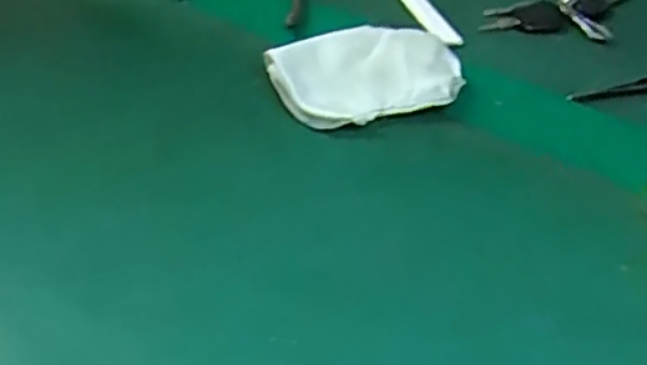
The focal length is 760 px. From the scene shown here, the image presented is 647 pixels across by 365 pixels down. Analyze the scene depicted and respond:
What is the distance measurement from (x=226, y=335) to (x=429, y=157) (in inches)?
7.43

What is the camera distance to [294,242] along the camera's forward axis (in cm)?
43.1

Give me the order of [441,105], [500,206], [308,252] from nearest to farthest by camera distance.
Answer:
[308,252], [500,206], [441,105]

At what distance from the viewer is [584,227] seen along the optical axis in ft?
1.551

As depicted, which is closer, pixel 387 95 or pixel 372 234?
pixel 372 234

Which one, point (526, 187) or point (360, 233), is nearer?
point (360, 233)

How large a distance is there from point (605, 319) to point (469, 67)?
22.6 centimetres

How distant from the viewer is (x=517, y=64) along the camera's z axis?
0.593 meters

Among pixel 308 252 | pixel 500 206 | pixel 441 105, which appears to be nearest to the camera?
pixel 308 252

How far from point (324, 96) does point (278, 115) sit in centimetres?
3.9

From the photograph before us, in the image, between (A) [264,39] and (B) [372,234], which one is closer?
(B) [372,234]

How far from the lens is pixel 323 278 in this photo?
41.6 cm

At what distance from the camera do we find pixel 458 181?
0.484 m

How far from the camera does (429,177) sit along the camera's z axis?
0.483 metres

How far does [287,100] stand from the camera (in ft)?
1.720

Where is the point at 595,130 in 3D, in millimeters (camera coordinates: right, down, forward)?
(190, -37, 547)

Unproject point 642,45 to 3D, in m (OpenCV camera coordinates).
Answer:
(0.258, -0.111, 0.632)

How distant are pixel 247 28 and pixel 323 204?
0.202m

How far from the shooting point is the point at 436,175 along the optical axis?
0.486 m

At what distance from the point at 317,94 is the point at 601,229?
0.194 m

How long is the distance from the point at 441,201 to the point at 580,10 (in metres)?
0.278

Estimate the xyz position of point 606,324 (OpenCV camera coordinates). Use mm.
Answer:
(151, 76, 422)

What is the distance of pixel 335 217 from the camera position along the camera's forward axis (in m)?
0.447
